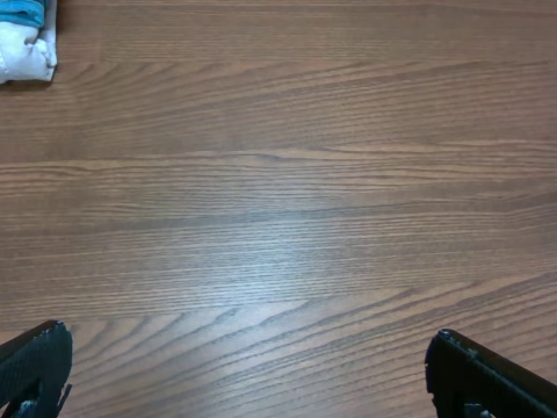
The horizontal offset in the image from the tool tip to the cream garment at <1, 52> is 0.240 m left.
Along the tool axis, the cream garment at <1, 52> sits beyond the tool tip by 0.316 m.
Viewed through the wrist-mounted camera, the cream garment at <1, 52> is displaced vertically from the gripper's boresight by 0.050 m up.
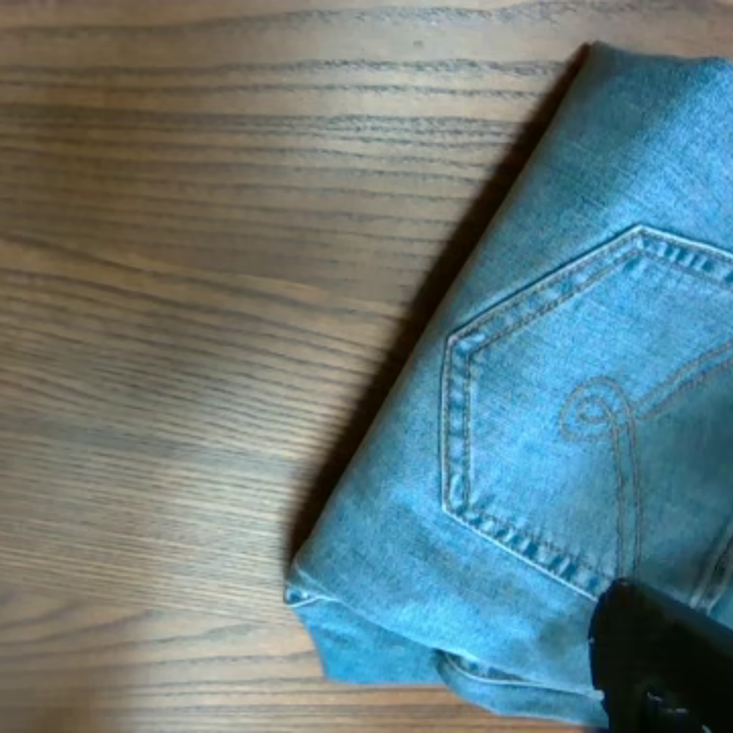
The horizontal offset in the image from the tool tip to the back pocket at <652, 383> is 0.123 m right.
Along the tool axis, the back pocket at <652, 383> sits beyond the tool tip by 0.125 m.
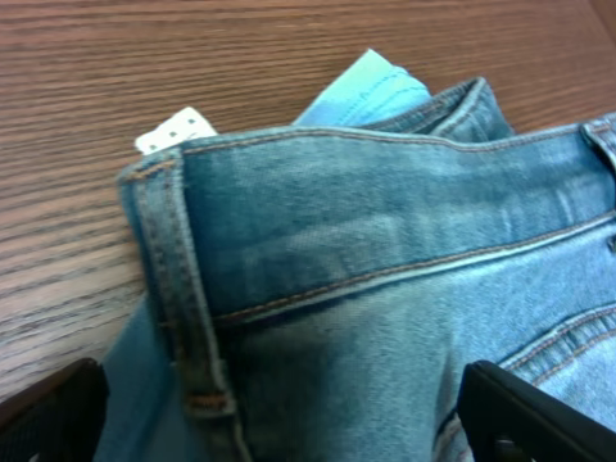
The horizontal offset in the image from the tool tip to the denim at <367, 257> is 0.018 m right.
